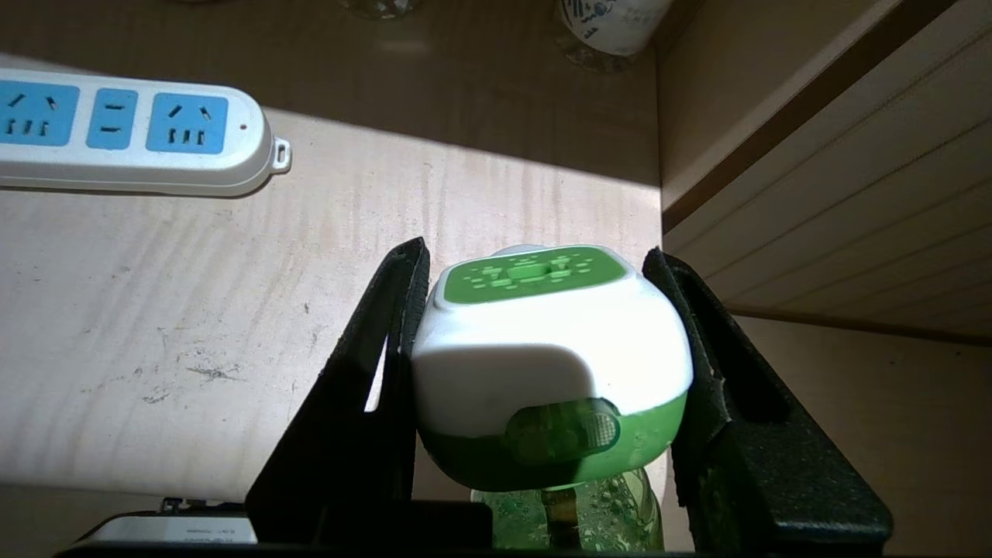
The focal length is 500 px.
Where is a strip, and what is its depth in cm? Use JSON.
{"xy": [140, 131], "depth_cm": 24.0}
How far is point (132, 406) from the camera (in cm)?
22.4
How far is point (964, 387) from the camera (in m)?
1.21
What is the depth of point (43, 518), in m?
0.21
